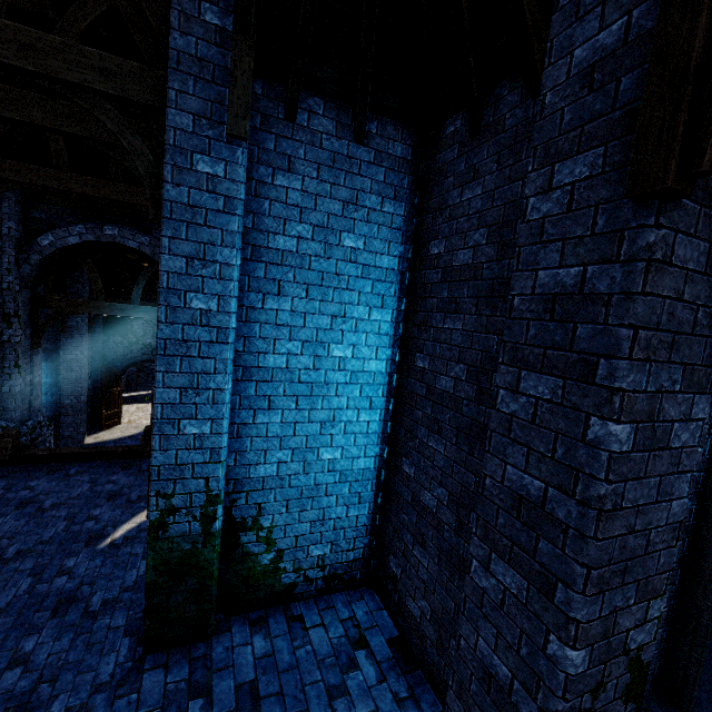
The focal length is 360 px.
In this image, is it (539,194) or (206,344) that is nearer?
(539,194)

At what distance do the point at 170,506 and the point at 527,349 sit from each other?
4.29 meters

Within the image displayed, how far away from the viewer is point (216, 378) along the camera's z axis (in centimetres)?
427

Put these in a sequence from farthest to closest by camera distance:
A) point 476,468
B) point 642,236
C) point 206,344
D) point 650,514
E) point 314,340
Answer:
point 314,340
point 206,344
point 476,468
point 650,514
point 642,236

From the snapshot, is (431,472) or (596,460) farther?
(431,472)

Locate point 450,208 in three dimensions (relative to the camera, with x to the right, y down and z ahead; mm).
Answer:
(1207, -1892, 4570)

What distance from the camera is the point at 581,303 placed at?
2395 millimetres

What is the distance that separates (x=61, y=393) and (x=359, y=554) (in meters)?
16.9

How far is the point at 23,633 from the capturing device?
178 inches

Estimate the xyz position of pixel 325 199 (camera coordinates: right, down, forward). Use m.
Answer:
(-0.41, -2.08, 4.75)

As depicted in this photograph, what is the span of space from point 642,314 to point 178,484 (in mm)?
4744

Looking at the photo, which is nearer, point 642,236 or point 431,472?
point 642,236

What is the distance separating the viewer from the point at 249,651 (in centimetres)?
464

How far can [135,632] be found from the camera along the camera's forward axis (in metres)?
4.70

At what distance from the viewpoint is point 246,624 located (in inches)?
197

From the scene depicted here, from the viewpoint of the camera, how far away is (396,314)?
541 centimetres

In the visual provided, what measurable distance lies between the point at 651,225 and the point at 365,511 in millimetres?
5132

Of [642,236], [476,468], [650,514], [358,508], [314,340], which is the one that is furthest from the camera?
[358,508]

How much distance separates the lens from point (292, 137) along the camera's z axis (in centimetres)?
447

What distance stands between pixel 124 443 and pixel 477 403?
750 inches

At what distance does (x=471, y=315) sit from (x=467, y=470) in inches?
69.1

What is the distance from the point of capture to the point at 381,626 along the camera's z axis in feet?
17.1

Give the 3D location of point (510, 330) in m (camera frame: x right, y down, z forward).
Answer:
(1.27, -0.21, 2.94)
